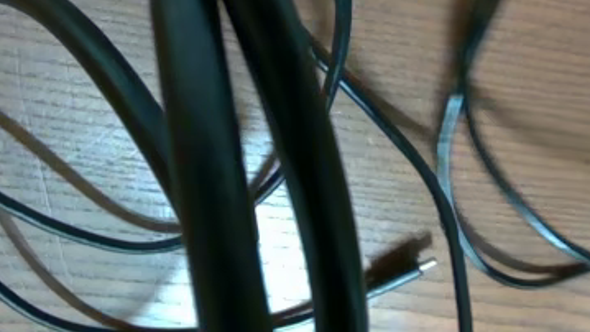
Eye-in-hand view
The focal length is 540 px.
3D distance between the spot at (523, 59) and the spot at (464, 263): 87 millimeters.
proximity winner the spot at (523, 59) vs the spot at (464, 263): The spot at (523, 59).
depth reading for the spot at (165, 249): 203 millimeters.
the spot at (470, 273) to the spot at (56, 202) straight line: 169 millimeters.
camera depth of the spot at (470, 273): 229 millimeters.
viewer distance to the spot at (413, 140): 200 millimeters.
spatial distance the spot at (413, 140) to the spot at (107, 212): 115 millimeters.
